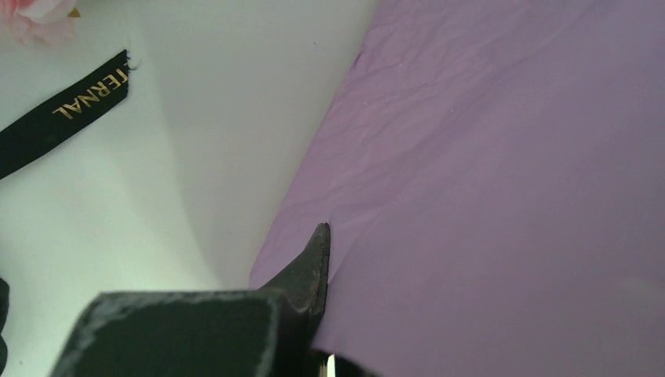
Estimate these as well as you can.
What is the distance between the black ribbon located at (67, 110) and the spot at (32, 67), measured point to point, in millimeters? 31
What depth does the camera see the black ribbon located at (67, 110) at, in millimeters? 219
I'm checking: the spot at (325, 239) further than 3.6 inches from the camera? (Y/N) Y
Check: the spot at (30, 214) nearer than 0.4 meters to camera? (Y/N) Y
